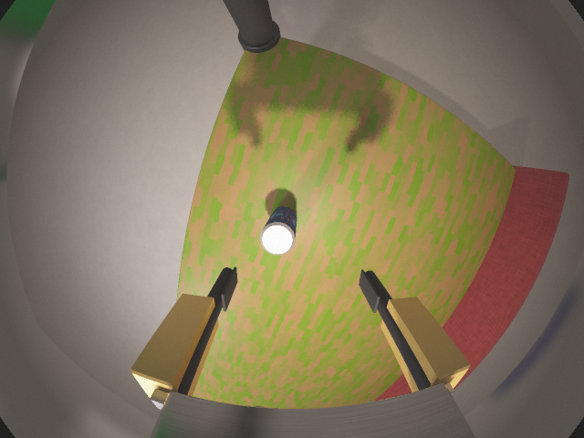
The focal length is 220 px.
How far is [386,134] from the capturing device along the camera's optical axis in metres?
0.402

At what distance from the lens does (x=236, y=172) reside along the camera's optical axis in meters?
0.436

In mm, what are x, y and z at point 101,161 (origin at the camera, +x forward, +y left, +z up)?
(1150, 1402, 427)

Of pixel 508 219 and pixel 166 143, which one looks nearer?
pixel 508 219

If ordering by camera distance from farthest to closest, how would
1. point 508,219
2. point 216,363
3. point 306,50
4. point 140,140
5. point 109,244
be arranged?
point 109,244 > point 140,140 > point 216,363 > point 508,219 > point 306,50

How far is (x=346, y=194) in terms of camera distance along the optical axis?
43.7 cm

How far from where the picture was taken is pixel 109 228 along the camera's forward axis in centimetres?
127.5

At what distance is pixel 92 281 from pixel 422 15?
344.7 cm

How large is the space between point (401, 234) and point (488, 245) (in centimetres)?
31.9

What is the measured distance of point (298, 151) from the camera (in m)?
0.421

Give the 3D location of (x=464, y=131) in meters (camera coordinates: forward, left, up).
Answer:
(0.384, -0.412, 0.209)

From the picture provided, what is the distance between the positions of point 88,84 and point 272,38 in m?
1.910

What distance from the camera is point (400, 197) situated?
1.419 ft

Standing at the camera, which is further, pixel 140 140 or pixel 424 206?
pixel 140 140

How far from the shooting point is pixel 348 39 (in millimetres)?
926

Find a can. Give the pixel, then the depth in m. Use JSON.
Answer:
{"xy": [279, 231], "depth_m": 0.321}

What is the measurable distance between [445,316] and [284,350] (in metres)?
0.498

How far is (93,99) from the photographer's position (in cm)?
102.8
